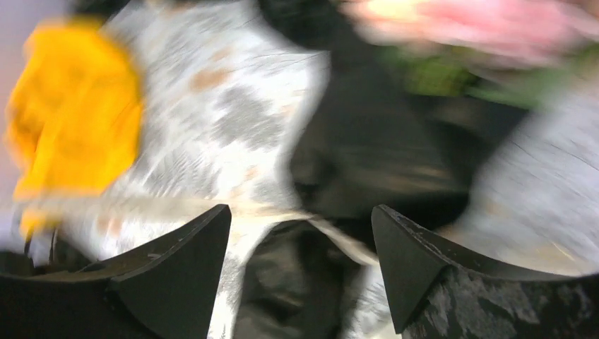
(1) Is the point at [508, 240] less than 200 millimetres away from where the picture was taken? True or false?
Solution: false
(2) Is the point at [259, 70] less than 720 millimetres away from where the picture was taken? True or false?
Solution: true
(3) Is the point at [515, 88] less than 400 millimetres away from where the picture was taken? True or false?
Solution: true
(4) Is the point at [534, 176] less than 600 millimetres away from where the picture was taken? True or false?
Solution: true
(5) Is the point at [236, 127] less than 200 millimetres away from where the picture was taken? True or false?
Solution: false
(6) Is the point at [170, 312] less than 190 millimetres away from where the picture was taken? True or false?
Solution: true
